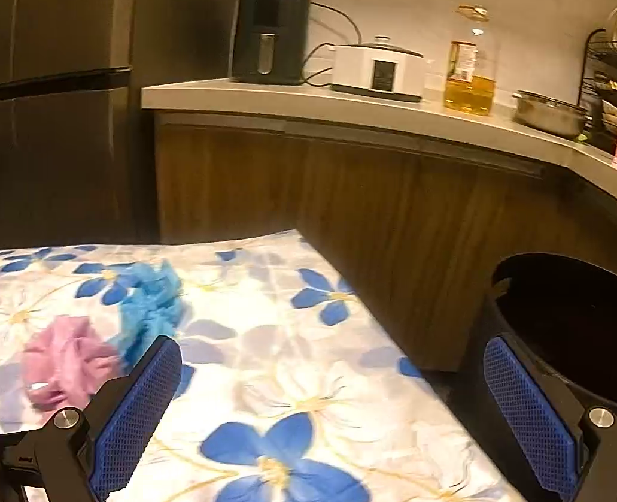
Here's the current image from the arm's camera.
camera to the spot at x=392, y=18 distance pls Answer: about 1054mm
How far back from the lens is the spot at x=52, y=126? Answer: about 674mm
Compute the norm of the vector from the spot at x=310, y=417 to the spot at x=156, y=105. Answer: about 757mm
